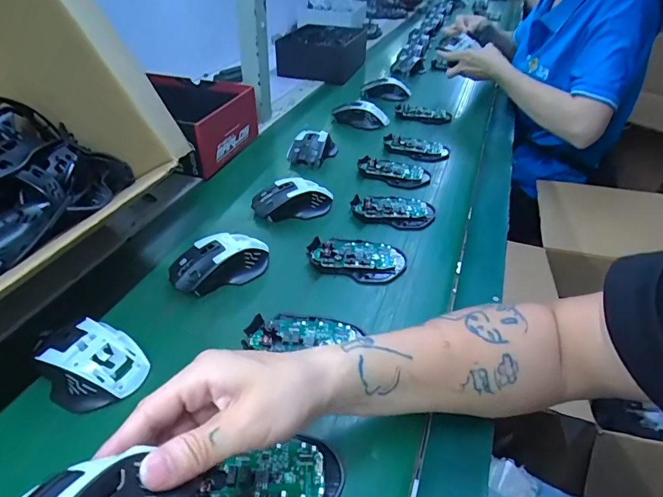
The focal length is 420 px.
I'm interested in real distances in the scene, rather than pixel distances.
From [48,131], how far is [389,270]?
41.6cm

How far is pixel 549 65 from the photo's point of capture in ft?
2.72

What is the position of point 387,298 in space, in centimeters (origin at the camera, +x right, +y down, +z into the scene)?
(6.2, 5.5, 46.2)

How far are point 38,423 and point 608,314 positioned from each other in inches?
17.48

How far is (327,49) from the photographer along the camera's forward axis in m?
1.05

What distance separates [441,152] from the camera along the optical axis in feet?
2.45

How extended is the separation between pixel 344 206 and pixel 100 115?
0.32 m

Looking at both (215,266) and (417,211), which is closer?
(215,266)

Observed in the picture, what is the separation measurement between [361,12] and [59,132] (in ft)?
4.55

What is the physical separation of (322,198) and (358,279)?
0.508 ft

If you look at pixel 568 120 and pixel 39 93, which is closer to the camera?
pixel 39 93

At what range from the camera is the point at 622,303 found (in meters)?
0.28

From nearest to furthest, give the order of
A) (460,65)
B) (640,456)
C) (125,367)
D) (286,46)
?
(125,367) < (640,456) < (460,65) < (286,46)

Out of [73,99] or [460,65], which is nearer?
[73,99]

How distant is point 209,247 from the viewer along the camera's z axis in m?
0.47

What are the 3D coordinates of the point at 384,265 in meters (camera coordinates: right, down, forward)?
(0.063, 0.020, 0.497)

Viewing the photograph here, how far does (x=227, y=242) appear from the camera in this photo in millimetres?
479

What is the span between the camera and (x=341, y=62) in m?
1.09

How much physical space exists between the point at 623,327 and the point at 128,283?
509 mm

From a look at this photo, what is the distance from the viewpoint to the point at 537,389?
12.86 inches

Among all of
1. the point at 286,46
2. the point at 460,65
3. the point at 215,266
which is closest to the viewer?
the point at 215,266

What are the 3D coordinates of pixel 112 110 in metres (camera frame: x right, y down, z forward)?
(-0.231, -0.146, 0.441)

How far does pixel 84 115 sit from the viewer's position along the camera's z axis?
0.46m
